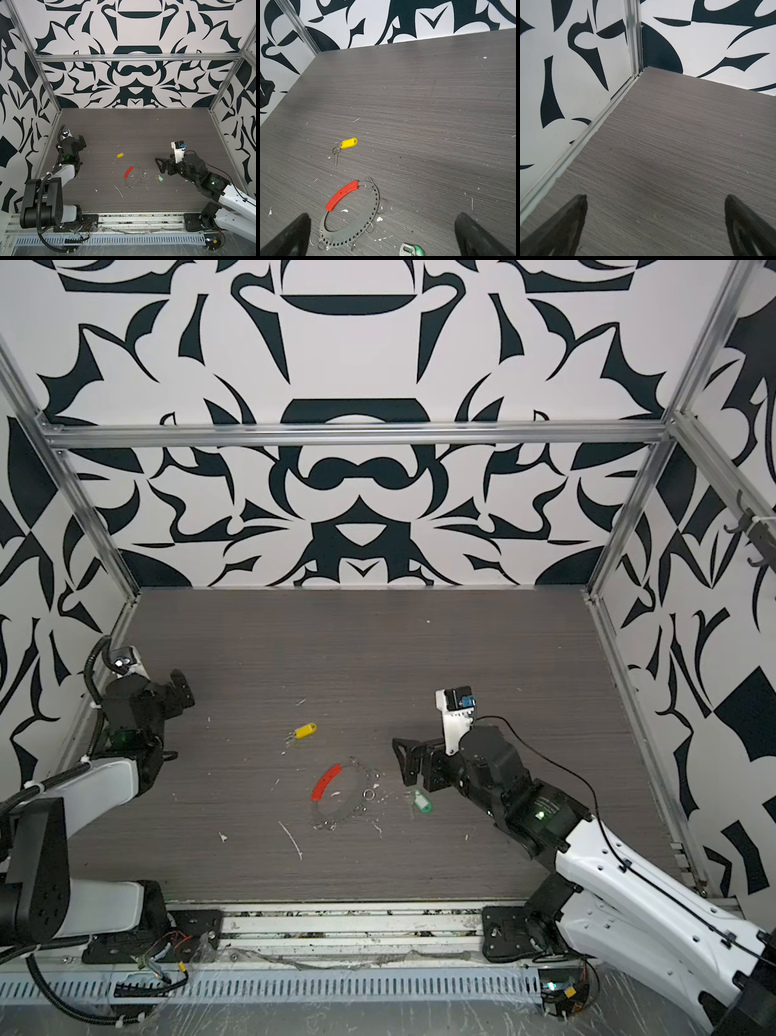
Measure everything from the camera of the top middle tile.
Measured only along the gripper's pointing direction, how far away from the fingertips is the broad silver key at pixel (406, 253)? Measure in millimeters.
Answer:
roughly 66 mm
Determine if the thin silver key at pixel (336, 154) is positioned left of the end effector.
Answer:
yes
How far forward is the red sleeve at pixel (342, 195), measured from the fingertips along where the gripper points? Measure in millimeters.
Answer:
roughly 164 mm
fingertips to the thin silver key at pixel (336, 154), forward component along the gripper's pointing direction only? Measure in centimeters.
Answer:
roughly 25.3 cm
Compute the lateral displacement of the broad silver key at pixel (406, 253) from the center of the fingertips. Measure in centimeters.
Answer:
3.6 cm right
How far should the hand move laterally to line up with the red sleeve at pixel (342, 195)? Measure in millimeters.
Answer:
83 mm left
